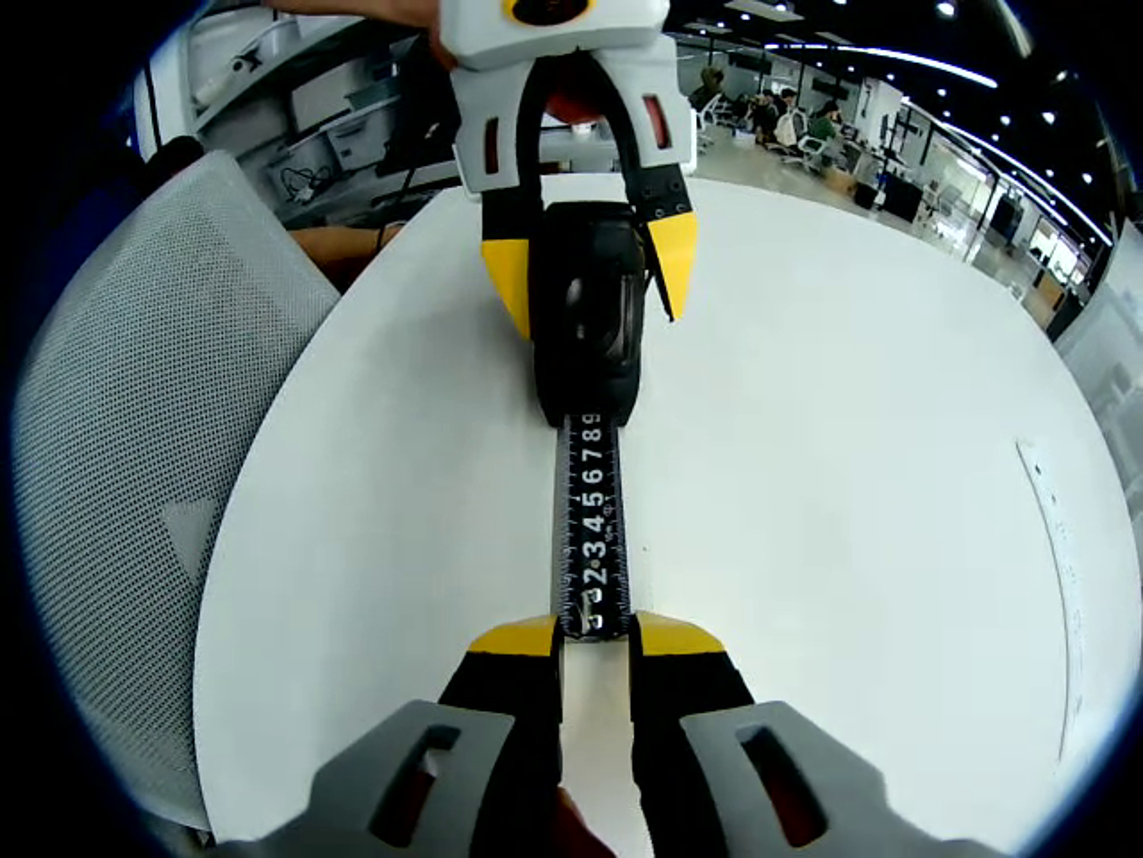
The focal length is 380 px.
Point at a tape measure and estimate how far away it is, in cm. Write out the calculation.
Location: (590, 490)
Endpoints: (558, 527), (622, 525)
Size in pixels = √((622 − 558)² + (527 − 525)²) = 64 px
True size ≈ 2.3 cm
Depth = focal length × true size / size in pixels = 380 × 2.3 / 64 = 13.7 cm
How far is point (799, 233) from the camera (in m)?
0.322
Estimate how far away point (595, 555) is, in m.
0.127
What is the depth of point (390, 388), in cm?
19.4
